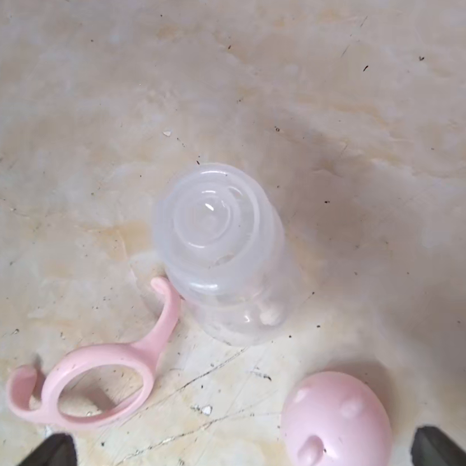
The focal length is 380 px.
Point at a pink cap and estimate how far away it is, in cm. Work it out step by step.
Pixel: (334, 419)
Edge pixels: (286, 450), (387, 417)
Size in the image = sqrt((387 - 286)^2 + (450 - 417)^2) = 106 px
Physical size ≈ 6.2 cm
Depth = focal length * physical size / size in the image = 380 * 6.2 / 106 = 22.2 cm
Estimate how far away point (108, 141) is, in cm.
35.0
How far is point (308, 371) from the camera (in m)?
0.27
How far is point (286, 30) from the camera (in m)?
0.36
